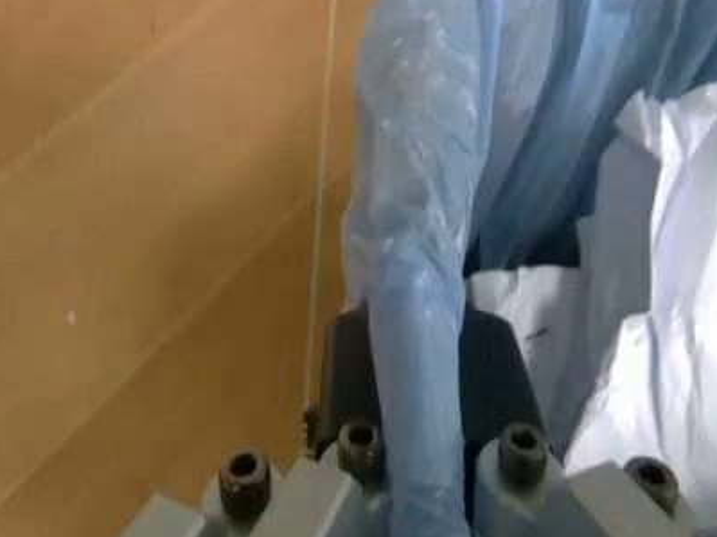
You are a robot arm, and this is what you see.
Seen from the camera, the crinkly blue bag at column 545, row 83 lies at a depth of 174mm.
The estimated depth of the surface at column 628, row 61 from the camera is 183mm.
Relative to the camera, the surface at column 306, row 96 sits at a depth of 423mm.
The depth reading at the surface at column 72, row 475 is 339mm.
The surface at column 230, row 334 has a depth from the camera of 370mm.
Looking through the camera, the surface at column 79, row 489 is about 337mm away.
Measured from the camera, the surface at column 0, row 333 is 357mm away.
